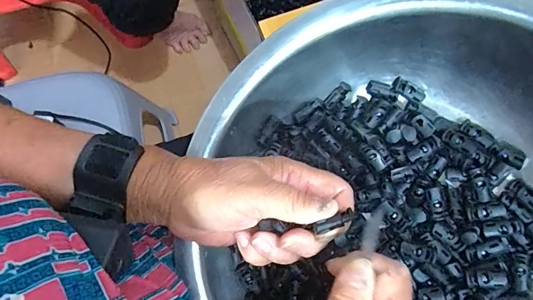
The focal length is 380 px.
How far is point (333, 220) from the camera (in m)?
0.242
